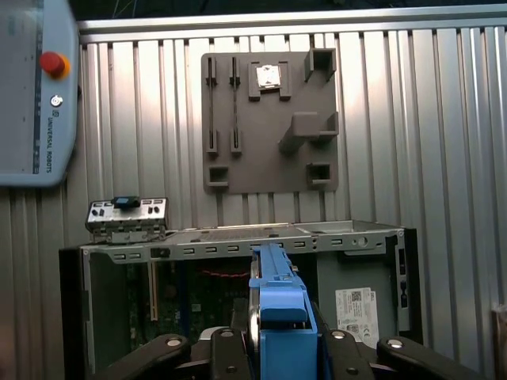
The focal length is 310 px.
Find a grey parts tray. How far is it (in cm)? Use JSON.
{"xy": [270, 116], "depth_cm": 48.2}
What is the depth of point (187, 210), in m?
0.483
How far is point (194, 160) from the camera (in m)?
0.487
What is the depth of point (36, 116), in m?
0.451
